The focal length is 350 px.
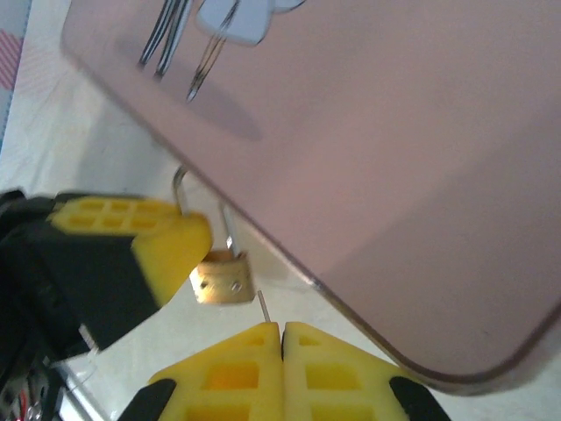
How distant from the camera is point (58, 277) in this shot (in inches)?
5.10

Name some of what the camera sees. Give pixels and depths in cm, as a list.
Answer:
- brass padlock (221, 279): 16.8 cm
- key (261, 307): 19.1 cm

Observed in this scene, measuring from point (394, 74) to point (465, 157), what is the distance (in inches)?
2.06

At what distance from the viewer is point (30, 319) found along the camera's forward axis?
136 millimetres

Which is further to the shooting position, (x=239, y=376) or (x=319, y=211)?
(x=319, y=211)

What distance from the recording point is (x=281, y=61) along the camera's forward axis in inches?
7.99

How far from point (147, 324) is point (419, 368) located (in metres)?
0.191

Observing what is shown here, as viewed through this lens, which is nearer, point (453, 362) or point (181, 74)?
point (453, 362)

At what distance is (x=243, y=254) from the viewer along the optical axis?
0.171m

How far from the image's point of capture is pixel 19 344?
132mm

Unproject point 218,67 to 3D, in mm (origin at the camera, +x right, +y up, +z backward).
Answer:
(-40, 100, -237)

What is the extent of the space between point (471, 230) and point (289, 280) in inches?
3.51

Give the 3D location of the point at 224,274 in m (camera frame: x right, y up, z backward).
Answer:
(-0.025, -0.031, -0.168)

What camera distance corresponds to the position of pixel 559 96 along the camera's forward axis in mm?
123

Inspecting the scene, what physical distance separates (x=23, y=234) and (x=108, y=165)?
0.201m

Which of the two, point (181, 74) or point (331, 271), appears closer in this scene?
point (331, 271)

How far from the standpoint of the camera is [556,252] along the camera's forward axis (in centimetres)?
11.8

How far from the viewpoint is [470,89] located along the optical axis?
0.140 m
